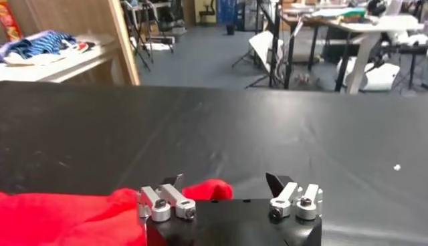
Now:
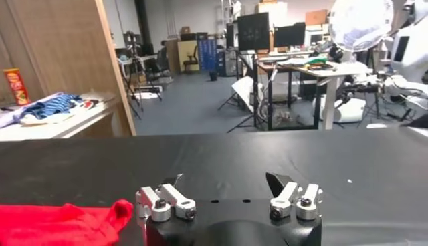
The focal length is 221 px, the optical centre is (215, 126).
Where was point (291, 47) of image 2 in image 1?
[322, 0]
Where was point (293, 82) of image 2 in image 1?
[317, 41]
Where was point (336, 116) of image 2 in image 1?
[363, 82]
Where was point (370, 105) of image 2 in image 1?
[403, 74]
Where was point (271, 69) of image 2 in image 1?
[296, 23]
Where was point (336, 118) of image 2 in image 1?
[362, 85]
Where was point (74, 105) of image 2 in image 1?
[66, 46]
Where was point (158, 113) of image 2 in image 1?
[168, 66]
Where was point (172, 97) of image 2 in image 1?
[185, 50]
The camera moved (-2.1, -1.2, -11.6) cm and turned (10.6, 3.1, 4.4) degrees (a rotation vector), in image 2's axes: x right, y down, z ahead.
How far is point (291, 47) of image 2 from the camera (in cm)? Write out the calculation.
Same point in image 1: (322, 0)
Lens distortion: small
Corrected for the turn = (322, 0) rotated by (-10.6, -3.1, -4.4) degrees = (292, 45)
Parallax in y = 45 − 47 = -2 px, too small to triangulate
Depth by eye ≈ 376.2 cm
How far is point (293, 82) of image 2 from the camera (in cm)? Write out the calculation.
Same point in image 1: (317, 41)
Lens distortion: small
Corrected for the turn = (317, 41) rotated by (-10.6, -3.1, -4.4) degrees = (293, 80)
Parallax in y = 80 − 82 = -2 px, too small to triangulate
Depth by eye ≈ 394.8 cm
